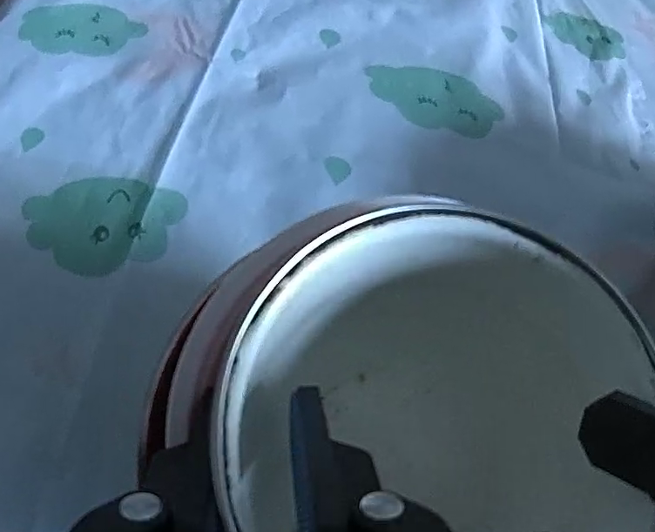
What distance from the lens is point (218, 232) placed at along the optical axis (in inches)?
7.90

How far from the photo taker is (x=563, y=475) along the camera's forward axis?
0.124m

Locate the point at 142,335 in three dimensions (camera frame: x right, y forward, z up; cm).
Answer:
(-6.5, 17.9, -2.5)

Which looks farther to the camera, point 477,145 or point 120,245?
point 477,145

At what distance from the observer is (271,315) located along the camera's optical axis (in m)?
0.101

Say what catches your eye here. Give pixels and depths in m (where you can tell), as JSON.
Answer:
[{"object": "white enamel bowl", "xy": [449, 362], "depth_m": 0.140}, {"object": "cloud-print tablecloth", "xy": [277, 65], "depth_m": 0.244}, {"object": "red bowl", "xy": [180, 362]}]

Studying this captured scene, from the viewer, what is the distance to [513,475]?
5.22 inches

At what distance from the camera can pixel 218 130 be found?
0.221 m

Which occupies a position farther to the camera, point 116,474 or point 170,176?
point 170,176

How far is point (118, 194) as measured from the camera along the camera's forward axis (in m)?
0.200

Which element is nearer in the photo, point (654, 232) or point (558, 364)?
point (558, 364)

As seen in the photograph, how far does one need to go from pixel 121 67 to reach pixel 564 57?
0.848 feet

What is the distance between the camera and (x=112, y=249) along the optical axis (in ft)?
0.625

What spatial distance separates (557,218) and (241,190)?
14.6 centimetres

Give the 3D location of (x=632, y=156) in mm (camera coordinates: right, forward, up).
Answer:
(177, 266, 62)

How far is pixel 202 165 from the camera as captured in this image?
0.212 m

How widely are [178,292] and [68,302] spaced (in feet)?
0.137

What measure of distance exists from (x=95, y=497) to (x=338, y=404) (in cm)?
9.1
